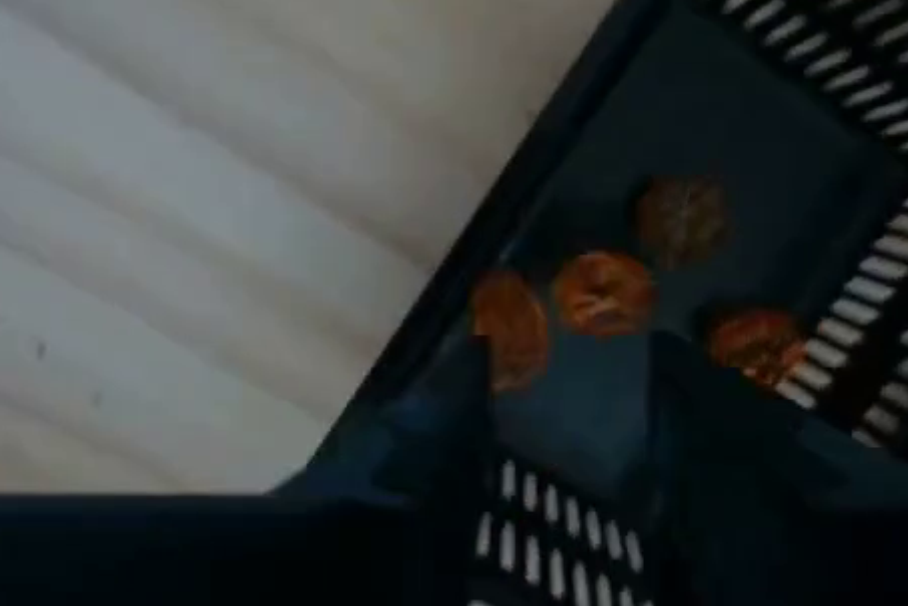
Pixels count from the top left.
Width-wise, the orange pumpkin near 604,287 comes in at 27 millimetres.
